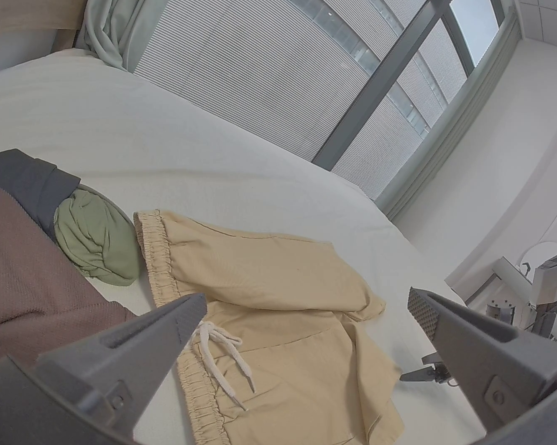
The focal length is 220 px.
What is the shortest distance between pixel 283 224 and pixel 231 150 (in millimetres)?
357

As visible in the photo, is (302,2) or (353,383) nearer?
(353,383)

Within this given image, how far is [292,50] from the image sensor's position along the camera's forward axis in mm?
957

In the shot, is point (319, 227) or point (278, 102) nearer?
point (319, 227)

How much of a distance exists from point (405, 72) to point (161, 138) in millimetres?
1597

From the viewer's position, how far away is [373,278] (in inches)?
23.10

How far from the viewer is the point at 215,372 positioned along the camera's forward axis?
0.20 metres

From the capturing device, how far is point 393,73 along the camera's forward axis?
108.6 centimetres

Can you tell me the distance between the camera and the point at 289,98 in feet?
3.82

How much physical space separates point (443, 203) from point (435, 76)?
1.16 m

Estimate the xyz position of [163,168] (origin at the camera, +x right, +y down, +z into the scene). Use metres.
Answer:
(-0.244, -0.107, 0.422)

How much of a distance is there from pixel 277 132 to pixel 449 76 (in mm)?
1617

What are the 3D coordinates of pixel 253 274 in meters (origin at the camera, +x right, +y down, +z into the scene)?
(-0.032, 0.066, 0.275)

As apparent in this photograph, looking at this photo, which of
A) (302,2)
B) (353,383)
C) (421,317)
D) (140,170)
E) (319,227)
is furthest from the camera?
(302,2)

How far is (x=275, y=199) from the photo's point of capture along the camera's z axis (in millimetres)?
629

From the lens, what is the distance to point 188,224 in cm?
31.7

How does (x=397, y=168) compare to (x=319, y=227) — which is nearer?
(x=319, y=227)

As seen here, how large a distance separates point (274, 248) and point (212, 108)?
0.99m

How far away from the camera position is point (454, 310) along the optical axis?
0.207 feet

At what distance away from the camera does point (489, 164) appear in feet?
4.47

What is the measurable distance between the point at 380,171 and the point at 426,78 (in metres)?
0.87

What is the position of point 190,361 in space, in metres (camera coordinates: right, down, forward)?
(-0.093, 0.146, 0.204)

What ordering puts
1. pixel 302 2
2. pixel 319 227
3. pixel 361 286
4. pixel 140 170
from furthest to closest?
pixel 302 2, pixel 319 227, pixel 361 286, pixel 140 170
